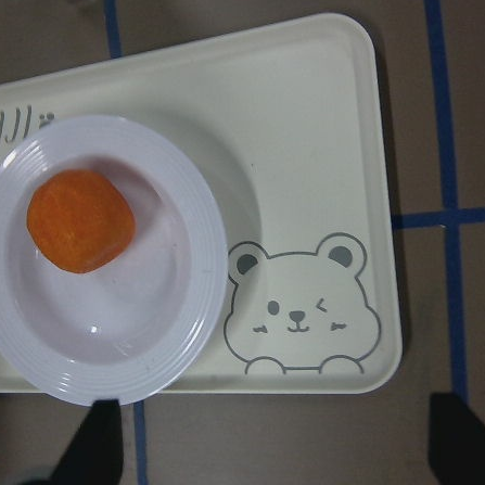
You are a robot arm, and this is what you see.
Prompt: Relative to the gripper, is the orange on the left? Write 1 for yes and 0 for no.
Response: 1

Prompt: Is the white round plate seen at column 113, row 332 leftward or rightward of the gripper?
Response: left

Prompt: Tell me how far into the scene the white round plate sits, measured from the camera.
Response: ~41.2 cm

